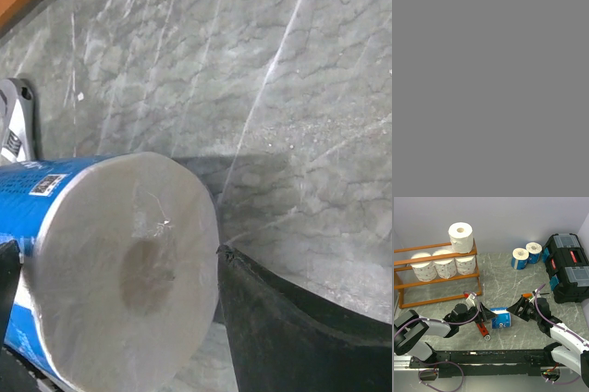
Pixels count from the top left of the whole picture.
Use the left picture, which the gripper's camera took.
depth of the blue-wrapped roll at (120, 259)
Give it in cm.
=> About 16cm from the camera.
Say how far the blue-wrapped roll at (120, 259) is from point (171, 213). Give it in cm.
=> Just about 3cm.
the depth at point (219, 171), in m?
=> I'd estimate 0.22m.
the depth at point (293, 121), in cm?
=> That's 19cm.
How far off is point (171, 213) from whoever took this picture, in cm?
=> 18cm from the camera.
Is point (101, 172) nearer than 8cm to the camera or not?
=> Nope.
